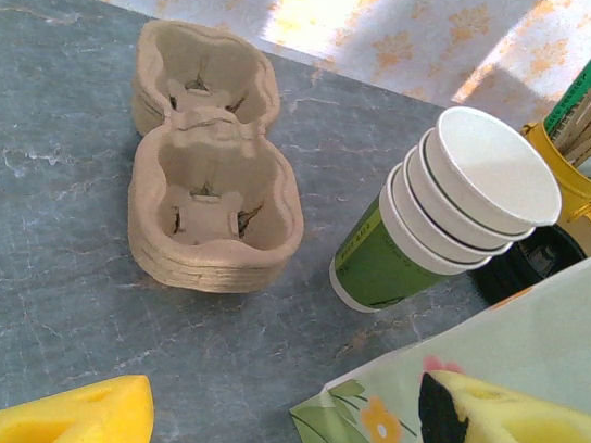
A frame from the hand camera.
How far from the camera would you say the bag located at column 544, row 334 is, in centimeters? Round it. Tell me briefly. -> The range from the camera to the bag located at column 544, row 334 is 13cm.
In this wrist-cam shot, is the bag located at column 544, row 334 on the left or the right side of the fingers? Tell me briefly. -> To grasp the bag located at column 544, row 334, the jaws have to slide right.
